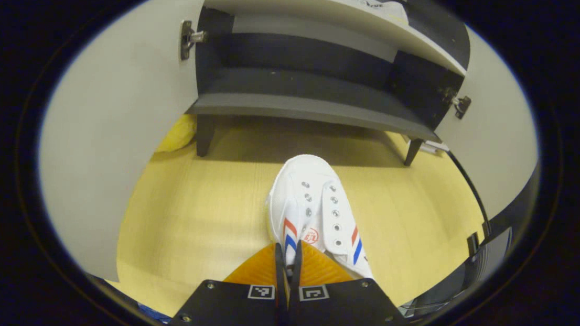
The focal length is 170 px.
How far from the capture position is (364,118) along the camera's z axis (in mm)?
231

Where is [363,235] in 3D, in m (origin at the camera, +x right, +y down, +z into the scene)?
(0.128, 0.142, 0.246)

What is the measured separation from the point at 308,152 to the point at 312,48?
309mm

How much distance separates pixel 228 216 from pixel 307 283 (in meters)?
0.202

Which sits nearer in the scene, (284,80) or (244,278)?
(244,278)

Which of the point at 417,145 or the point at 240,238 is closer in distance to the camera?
the point at 240,238

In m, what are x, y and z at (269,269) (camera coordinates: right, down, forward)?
(-0.013, 0.079, 0.089)

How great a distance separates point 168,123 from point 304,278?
0.207 metres

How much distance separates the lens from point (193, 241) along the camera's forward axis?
7.85 inches

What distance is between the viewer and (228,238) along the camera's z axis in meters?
0.216

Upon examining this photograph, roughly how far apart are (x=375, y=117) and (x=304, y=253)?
0.249 metres

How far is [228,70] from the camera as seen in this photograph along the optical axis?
0.319 m

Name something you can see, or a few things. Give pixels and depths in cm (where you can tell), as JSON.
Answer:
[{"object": "shoe cabinet", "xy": [314, 82]}, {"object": "pale wooden table", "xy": [200, 218], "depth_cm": 22.9}]

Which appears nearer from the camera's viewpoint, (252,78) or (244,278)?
(244,278)

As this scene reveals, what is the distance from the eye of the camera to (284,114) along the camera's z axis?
21.6cm

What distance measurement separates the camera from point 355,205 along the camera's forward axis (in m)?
0.287

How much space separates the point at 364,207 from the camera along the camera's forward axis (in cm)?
28.6

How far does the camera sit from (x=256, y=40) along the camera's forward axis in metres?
0.305
